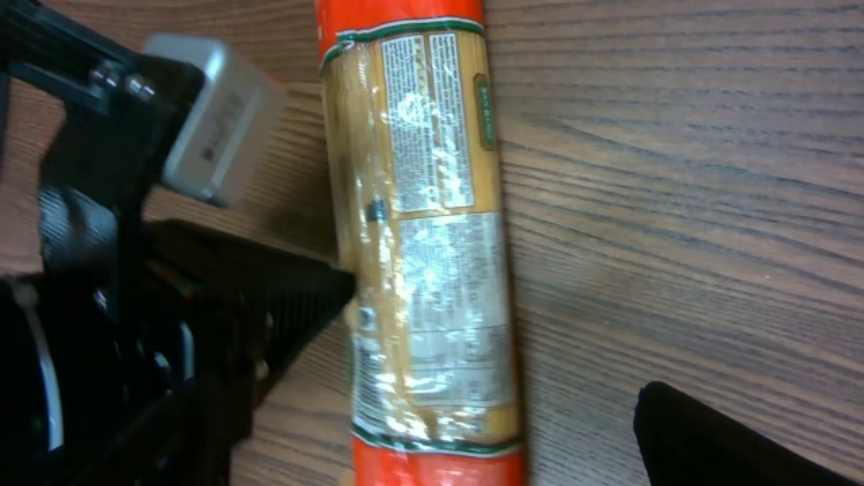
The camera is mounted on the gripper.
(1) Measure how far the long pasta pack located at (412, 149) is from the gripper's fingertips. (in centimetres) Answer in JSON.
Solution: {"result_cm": 12.2}
